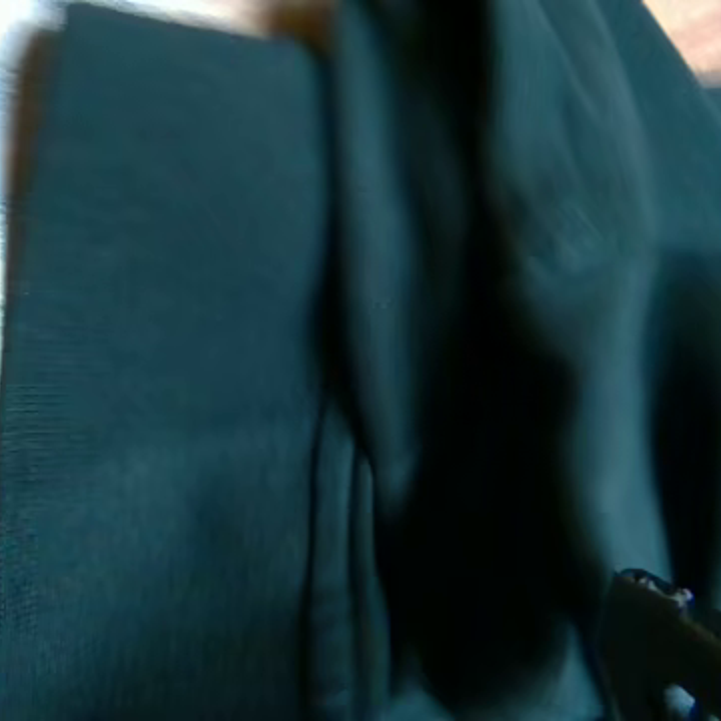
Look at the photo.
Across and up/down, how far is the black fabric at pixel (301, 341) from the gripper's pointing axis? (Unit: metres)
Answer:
You'd move 0.002 metres right and 0.025 metres up.
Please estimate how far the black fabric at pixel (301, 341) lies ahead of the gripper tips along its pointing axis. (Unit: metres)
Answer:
I'd say 0.034 metres.
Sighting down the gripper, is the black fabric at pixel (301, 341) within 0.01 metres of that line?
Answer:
no
